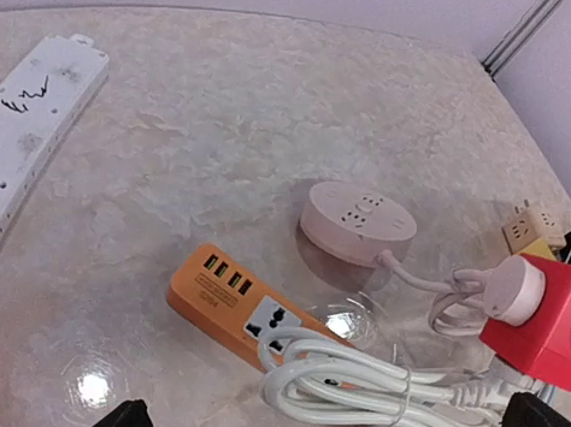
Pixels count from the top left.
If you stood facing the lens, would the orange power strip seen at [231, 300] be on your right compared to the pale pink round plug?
Yes.

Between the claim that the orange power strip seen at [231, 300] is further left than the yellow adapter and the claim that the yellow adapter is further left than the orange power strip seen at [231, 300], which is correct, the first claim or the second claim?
The first claim.

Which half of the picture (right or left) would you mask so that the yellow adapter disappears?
Right.

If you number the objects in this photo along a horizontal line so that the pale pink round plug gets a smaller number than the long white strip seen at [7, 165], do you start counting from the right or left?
Right.

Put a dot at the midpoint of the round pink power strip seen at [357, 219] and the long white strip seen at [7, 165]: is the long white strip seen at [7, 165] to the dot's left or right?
Left.

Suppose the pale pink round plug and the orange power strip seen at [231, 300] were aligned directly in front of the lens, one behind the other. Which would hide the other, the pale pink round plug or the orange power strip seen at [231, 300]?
The pale pink round plug.

